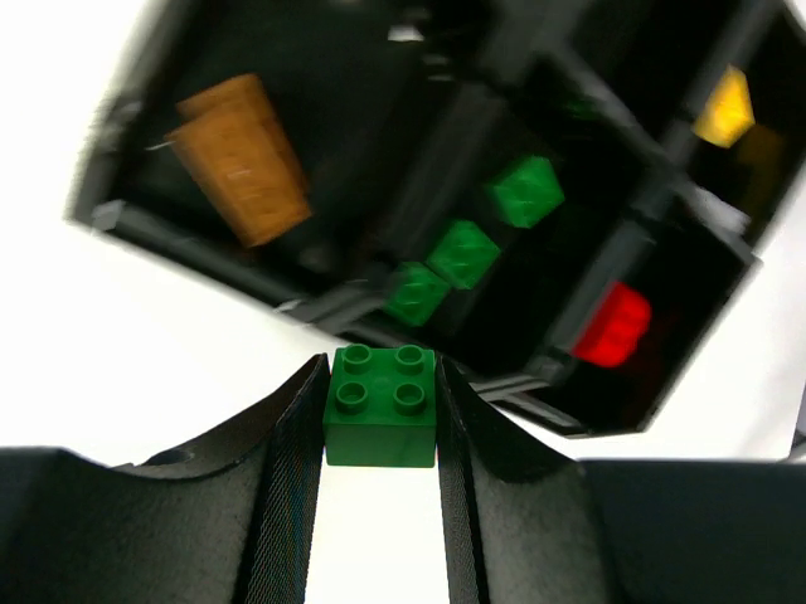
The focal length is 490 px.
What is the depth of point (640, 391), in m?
0.349
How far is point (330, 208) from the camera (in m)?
0.279
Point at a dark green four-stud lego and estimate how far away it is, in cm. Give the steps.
Pixel: (380, 405)
Edge pixels: (379, 466), (381, 349)
Size in the image = √((381 − 379)² + (466 − 349)²) = 117 px
Real size ≈ 3.5 cm
Depth = focal length × real size ÷ size in the image = 490 × 3.5 ÷ 117 = 14.7 cm
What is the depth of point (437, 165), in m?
0.215
